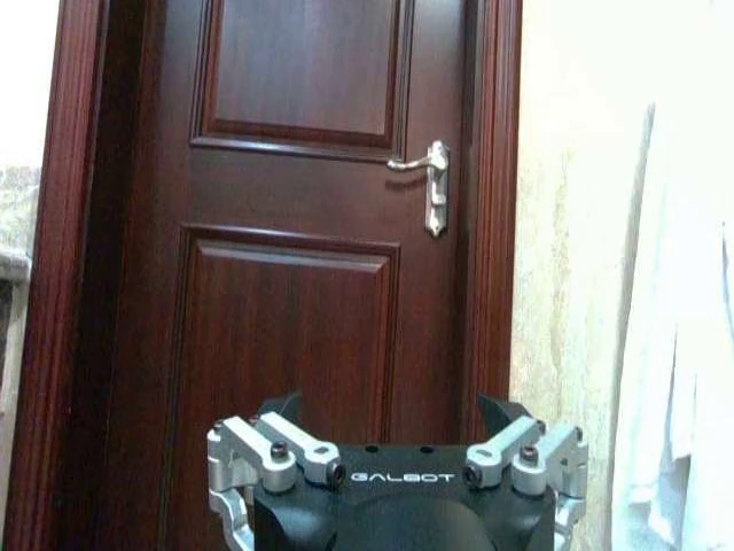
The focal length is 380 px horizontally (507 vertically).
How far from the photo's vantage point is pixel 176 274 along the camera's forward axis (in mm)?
733

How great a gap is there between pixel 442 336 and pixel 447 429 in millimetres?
131

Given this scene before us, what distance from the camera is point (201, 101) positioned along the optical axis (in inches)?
29.75

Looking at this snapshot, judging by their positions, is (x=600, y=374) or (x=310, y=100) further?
(x=310, y=100)

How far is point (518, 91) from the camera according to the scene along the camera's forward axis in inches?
25.46

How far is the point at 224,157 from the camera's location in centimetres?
74.9

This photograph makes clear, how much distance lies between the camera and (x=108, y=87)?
26.63 inches

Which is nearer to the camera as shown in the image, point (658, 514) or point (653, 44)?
point (658, 514)

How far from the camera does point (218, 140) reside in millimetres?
751

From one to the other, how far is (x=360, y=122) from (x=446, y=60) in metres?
0.202

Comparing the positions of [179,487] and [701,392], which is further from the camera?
[179,487]

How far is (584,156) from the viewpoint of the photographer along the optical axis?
65.7 cm

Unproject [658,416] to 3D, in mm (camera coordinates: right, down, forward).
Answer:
(483, 169, 630)

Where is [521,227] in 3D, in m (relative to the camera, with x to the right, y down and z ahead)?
(0.258, -0.071, 0.649)

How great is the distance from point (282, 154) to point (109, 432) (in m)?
0.521

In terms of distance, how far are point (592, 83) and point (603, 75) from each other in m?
0.024

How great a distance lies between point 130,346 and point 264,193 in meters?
0.341

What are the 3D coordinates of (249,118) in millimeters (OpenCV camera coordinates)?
(-249, -247, 755)

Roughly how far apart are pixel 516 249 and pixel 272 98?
1.717 feet

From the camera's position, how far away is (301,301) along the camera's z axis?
0.736 metres

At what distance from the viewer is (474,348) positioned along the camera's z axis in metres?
0.627
